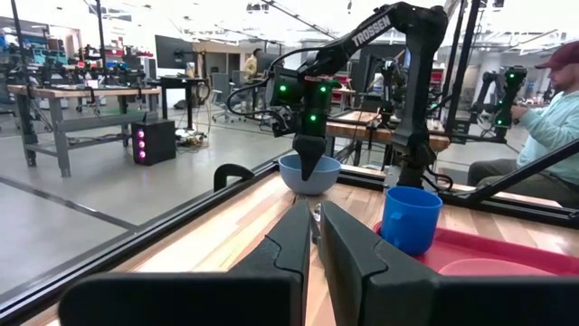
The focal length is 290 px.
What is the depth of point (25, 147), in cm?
314.5
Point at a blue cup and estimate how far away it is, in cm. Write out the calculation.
Location: (412, 208)
Endpoints: (383, 213), (435, 228)
Apparent size = sqrt((435 - 383)^2 + (228 - 213)^2) = 54 px
Physical size ≈ 8.2 cm
Distance from the camera = focal length * physical size / apparent size = 290 * 8.2 / 54 = 44.0 cm
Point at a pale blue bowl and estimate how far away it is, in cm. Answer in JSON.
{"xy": [322, 179], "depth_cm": 66.7}
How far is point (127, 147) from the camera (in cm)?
404.2
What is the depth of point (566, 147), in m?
0.604
